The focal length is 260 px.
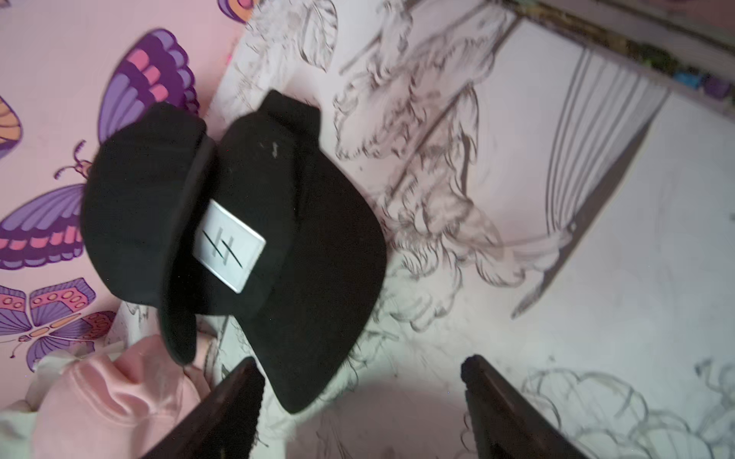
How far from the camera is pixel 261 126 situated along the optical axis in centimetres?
19.2

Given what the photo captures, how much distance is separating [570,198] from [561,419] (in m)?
0.095

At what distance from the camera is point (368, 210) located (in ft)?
0.592

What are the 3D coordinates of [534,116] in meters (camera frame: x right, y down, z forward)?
(0.089, -0.052, 0.133)

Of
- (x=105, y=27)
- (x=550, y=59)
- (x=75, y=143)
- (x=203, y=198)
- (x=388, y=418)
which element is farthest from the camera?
(x=75, y=143)

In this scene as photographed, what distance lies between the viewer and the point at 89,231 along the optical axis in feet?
0.719

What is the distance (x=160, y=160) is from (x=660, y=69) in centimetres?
33.0

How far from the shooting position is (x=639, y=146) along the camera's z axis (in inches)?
4.35

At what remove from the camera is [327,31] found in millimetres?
219

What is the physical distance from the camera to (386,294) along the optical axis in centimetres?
17.3

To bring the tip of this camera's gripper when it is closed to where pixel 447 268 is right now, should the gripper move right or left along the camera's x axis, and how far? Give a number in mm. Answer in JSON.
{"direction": "right", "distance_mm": 50}

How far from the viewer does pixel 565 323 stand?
0.394 ft

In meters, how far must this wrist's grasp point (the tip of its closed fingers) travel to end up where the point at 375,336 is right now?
0.083

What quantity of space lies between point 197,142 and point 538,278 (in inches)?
10.93

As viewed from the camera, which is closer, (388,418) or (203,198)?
(388,418)

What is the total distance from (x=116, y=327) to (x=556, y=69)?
68.7 cm

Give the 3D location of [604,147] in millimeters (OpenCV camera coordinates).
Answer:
(111, -33, 117)

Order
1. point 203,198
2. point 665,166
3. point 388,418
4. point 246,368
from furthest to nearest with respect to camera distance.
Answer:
point 203,198, point 388,418, point 665,166, point 246,368

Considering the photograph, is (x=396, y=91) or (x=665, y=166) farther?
(x=396, y=91)

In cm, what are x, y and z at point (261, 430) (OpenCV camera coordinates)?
(-9.0, 17.3, 23.3)

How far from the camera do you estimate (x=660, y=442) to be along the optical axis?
0.102 m

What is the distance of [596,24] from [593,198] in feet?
0.267

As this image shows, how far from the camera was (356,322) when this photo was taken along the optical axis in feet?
0.545

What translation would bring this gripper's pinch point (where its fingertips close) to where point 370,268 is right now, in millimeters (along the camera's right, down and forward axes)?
(6, -24, 75)

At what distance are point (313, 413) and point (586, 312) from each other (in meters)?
0.190

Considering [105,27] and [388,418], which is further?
[105,27]

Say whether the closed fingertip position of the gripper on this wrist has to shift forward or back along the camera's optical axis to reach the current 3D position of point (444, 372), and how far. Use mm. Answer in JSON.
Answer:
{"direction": "forward", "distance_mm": 53}
